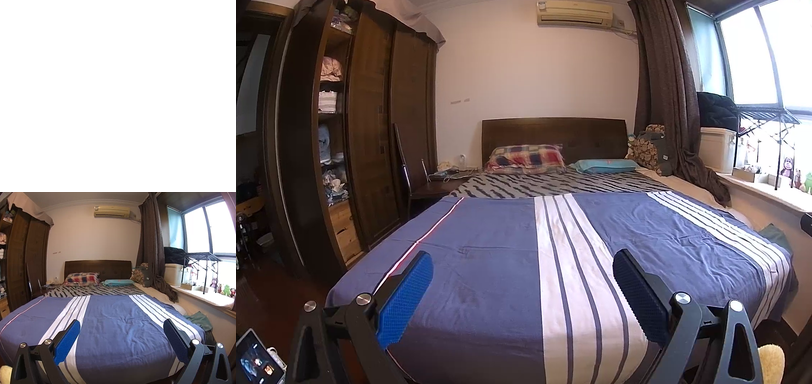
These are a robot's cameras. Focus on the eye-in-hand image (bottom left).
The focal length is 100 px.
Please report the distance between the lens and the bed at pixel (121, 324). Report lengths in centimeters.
57 centimeters.
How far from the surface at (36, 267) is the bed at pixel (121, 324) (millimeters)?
2148 millimeters.
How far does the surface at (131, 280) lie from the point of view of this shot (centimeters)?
192 centimeters.
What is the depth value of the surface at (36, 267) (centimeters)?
165 centimeters.
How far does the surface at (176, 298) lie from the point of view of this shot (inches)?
45 inches.
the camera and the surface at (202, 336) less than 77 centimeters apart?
Yep.
